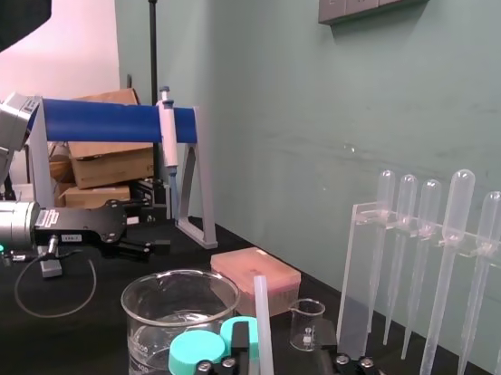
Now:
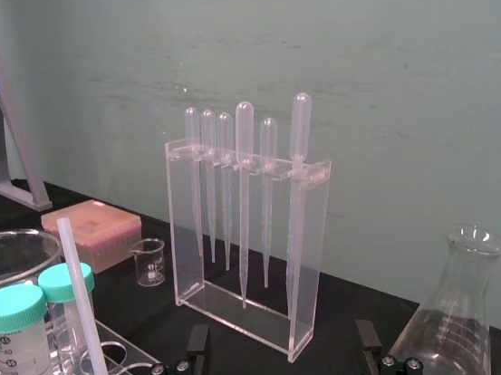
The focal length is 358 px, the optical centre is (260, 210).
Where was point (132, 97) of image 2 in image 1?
[300, 153]
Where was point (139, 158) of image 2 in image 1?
[295, 210]
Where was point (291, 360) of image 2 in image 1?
out of view
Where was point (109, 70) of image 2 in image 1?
[282, 128]
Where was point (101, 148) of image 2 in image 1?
[262, 197]
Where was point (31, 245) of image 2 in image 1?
[212, 287]
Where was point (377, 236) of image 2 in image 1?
out of view
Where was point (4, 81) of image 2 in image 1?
[203, 133]
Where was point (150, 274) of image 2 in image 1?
[306, 338]
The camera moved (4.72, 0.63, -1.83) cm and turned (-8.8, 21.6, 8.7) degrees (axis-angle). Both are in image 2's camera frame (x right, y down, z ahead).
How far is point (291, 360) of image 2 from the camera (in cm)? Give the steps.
In image 1: out of view, so can't triangulate
Depth ≈ 33.6 cm
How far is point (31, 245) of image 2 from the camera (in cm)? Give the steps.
In image 1: (212, 287)
Lens distortion: small
Corrected for the turn = (212, 287) rotated by (8.8, -21.6, -8.7) degrees = (73, 255)
Disparity in x = 73 - 31 = 42 px
Pixels from centre = 73 - 260 = -187 px
Depth = (focal length · move right - pixels from centre · move ahead) / disparity = (358 · 4.72 - (-187) · (-1.83)) / 42 = (1689.76 - 342.21) / 42 = 1347.55 / 42 = 32.1 cm
